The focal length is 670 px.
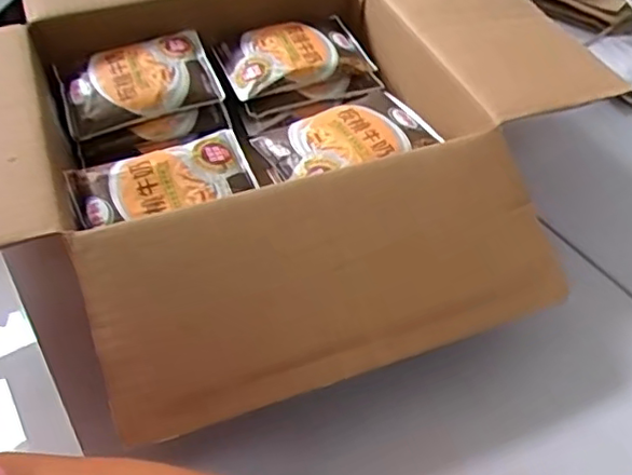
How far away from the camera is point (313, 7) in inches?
26.31

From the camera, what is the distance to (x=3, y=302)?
1.543m

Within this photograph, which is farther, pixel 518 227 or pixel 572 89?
pixel 572 89

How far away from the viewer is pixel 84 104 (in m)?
0.590

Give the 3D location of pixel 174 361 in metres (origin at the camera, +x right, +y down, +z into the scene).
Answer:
(-0.084, 0.073, 0.398)

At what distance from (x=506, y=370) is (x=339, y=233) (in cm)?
14.3

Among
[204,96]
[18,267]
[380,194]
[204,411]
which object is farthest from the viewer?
[204,96]

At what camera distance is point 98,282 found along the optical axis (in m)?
0.403

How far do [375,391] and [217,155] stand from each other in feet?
0.709

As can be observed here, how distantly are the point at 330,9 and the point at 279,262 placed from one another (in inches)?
13.85

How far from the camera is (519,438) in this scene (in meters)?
0.440

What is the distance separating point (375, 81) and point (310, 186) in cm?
23.5

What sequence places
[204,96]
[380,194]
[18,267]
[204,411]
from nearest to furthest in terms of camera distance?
[204,411] → [380,194] → [18,267] → [204,96]

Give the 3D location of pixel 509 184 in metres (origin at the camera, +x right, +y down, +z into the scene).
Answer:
(0.137, -0.038, 0.476)

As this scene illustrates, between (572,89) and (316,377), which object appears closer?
(316,377)

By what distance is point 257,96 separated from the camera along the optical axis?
60.8cm

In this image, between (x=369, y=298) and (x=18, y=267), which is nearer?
(x=369, y=298)

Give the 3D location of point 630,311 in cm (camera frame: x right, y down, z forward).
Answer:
(22.2, 5.2, 47.5)

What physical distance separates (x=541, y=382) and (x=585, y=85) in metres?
0.301

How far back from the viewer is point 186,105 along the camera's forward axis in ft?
1.950

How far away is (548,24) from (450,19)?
0.303 feet

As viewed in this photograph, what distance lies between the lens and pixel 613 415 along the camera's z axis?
446 millimetres

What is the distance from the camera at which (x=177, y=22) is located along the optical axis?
2.127 ft
